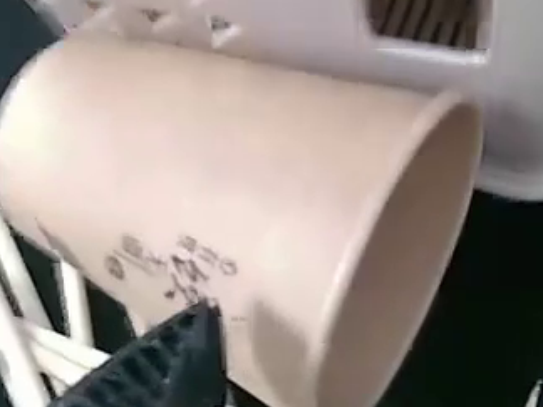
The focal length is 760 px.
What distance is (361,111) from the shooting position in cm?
13.2

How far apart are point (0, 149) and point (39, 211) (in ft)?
0.055

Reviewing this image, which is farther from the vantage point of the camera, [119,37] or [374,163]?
[119,37]

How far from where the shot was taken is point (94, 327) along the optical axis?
0.196 metres

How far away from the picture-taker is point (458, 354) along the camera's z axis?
6.89 inches

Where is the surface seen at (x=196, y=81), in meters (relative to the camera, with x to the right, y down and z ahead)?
(-0.015, -0.024, 0.149)

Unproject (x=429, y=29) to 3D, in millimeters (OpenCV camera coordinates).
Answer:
(29, -32, 142)

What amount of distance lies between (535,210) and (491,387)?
44mm

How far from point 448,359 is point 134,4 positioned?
10.6 cm

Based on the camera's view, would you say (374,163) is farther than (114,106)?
No

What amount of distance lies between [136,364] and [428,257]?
3.20 inches

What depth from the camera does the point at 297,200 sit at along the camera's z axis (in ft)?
0.410

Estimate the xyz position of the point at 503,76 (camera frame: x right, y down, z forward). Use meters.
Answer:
(0.042, -0.023, 0.140)

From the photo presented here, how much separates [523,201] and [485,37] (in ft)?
0.210

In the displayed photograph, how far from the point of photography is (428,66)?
0.145m

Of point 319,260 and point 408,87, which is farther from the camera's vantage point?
point 408,87

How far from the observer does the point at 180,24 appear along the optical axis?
16.7 cm

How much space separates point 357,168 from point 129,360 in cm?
4.7

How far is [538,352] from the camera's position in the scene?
0.562 ft

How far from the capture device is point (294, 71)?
15.1cm

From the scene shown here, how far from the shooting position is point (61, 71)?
16.4 cm
